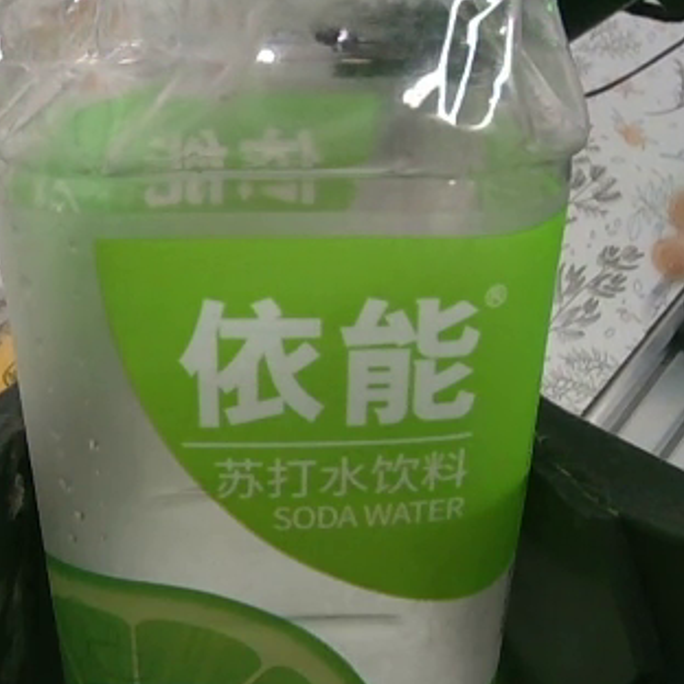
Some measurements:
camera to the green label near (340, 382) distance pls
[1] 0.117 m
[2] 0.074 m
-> [2]
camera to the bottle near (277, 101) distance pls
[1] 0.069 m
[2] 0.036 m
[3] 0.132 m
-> [1]
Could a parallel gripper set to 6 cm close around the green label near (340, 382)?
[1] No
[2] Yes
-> [2]
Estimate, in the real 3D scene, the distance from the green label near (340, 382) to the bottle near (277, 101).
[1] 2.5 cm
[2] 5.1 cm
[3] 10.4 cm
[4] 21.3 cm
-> [1]
